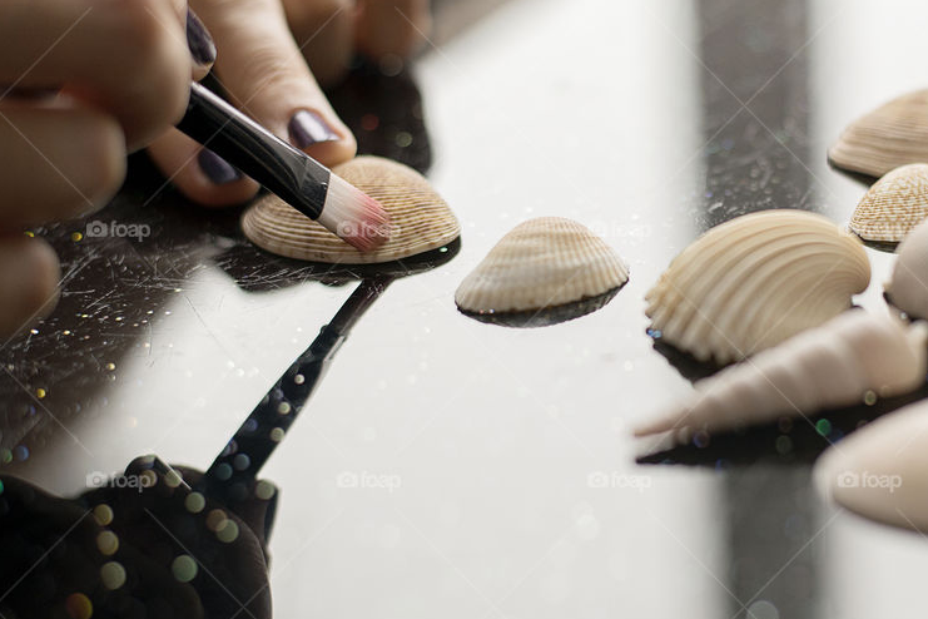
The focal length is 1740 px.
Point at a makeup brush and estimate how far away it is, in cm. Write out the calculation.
Pixel: (286, 171)
Opposite edges: (190, 105), (386, 238)
Span in the image = sqrt((386 - 190)^2 + (238 - 105)^2) = 237 px
True span: about 3.9 cm
Depth = focal length * true span / span in the image = 1740 * 3.9 / 237 = 28.6 cm
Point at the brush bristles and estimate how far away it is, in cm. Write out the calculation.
Pixel: (355, 216)
Opposite edges: (328, 191), (382, 243)
Span in the image = sqrt((382 - 328)^2 + (243 - 191)^2) = 75 px
True span: about 1.3 cm
Depth = focal length * true span / span in the image = 1740 * 1.3 / 75 = 30.2 cm
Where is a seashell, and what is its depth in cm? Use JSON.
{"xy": [807, 376], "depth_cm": 24.5}
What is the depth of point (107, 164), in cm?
24.6
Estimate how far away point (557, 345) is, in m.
0.268
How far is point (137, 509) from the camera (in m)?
0.233
